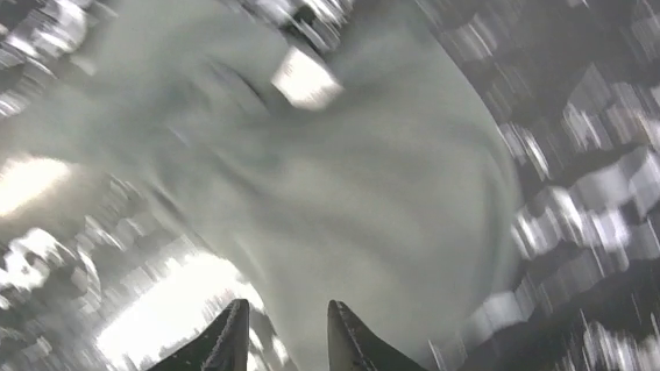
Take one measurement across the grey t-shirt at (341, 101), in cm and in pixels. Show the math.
Actual size ≈ 20.0 cm
Edges: (213, 248), (419, 12)
Apparent size = √((419 - 213)² + (248 - 12)²) = 313 px
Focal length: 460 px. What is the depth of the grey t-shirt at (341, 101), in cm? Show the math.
Depth = focal length · actual size / apparent size = 460 · 20.0 / 313 = 29.4 cm
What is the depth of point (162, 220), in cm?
30.2
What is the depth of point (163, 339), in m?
0.315
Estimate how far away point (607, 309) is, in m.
0.318
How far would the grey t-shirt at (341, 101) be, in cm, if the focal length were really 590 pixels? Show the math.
Depth = focal length · actual size / apparent size = 590 · 20.0 / 313 = 37.7 cm
